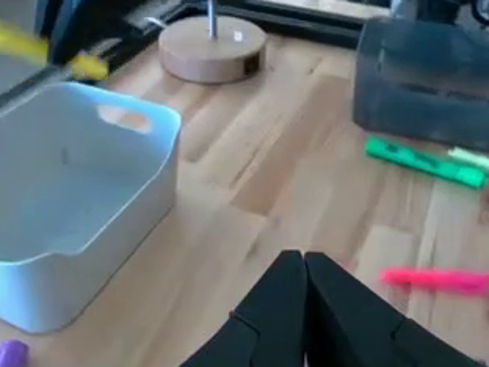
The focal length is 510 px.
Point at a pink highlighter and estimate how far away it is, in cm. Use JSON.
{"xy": [470, 283], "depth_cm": 38.9}
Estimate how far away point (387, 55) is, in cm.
65.7
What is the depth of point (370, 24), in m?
0.598
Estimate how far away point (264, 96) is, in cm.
61.4
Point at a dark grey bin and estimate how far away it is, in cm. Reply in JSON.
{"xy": [453, 83], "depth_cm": 64.7}
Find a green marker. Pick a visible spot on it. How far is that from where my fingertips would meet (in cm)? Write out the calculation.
Where the fingertips would meet: at (310, 280), depth ~ 11.0 cm
Green marker: at (450, 170), depth ~ 49.5 cm
Ahead = object depth - fingertip depth = 49.5 - 11.0 = 38.5 cm
Right of the fingertips ~ 17.2 cm
Down from the fingertips ~ -4.0 cm
Total distance = sqrt(ahead**2 + right**2 + down**2) = sqrt(38.5**2 + 17.2**2 + (-4.0)**2) = 42.4 cm
